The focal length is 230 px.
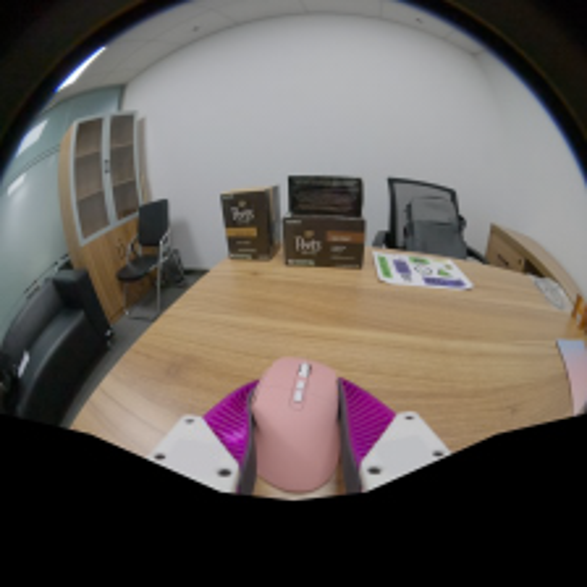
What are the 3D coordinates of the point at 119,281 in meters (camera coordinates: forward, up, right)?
(1.544, 0.097, -1.505)

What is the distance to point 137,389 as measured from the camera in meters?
0.202

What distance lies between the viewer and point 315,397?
12.2cm

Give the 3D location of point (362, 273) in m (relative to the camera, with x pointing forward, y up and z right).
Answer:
(0.409, 0.035, 0.127)

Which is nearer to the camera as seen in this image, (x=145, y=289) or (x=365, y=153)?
(x=365, y=153)

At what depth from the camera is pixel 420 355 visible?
0.231m

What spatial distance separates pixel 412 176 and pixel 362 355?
60.65 inches

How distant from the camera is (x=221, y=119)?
52.40 inches

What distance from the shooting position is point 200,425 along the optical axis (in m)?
0.086

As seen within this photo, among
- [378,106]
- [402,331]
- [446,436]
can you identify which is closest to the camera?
[446,436]

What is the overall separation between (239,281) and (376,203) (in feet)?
4.557

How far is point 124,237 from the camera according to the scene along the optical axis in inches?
61.23

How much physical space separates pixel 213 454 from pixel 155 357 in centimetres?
23.4

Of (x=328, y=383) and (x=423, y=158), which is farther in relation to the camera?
(x=423, y=158)

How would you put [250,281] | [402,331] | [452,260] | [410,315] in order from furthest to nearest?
[452,260]
[250,281]
[410,315]
[402,331]

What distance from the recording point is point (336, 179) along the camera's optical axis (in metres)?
0.356

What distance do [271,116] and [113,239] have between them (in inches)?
62.47

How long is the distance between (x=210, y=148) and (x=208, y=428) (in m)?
1.960

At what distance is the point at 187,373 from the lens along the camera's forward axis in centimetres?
22.9

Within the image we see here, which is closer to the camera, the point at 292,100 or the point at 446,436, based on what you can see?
the point at 446,436

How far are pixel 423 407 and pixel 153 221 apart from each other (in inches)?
80.31

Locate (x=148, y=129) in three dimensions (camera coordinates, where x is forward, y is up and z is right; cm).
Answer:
(142.1, 160.4, -143.4)

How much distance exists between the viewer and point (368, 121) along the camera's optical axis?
115.1cm
